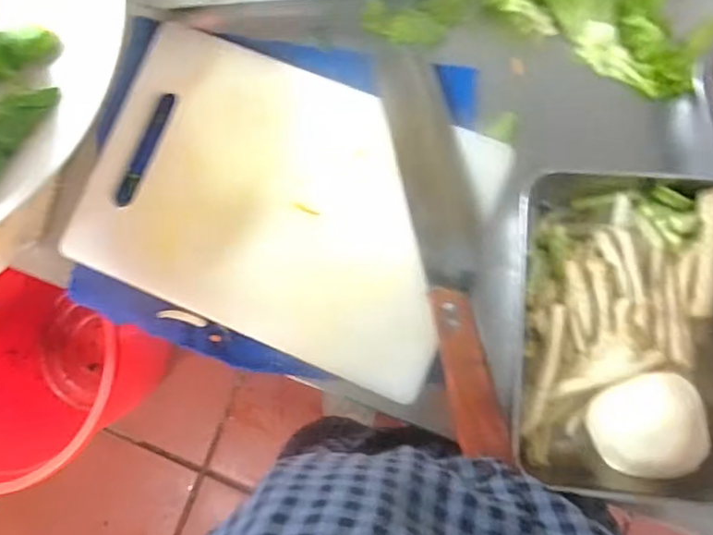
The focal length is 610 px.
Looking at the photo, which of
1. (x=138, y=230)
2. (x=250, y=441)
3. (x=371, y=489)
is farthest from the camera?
(x=250, y=441)

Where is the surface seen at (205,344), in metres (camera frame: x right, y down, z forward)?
(-0.122, 0.062, 0.483)

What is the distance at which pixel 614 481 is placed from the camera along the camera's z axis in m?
0.456

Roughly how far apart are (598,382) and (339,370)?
7.20 inches

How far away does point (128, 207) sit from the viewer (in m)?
0.490

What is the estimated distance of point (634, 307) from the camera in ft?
1.475

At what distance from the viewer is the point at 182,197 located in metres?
0.490

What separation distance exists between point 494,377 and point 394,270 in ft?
0.352

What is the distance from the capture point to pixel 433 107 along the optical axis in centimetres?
48.5

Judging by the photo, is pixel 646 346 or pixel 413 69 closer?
pixel 646 346

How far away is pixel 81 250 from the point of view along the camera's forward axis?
0.478 metres

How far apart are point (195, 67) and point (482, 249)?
27.6 cm

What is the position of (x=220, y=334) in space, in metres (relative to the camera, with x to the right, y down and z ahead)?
(-0.110, 0.053, 0.482)

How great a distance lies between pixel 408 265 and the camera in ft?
1.560

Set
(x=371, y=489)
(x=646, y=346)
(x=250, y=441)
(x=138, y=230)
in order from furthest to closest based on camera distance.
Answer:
(x=250, y=441) > (x=138, y=230) > (x=646, y=346) > (x=371, y=489)

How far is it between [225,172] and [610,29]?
320 mm

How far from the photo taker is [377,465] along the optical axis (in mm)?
344

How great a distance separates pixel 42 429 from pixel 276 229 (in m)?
1.121

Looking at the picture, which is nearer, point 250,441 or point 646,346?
point 646,346

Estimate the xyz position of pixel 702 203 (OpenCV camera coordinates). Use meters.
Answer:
(0.241, -0.045, 0.452)

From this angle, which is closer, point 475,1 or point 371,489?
point 371,489

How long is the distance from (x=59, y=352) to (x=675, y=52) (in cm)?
127.7

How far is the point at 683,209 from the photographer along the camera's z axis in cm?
46.1
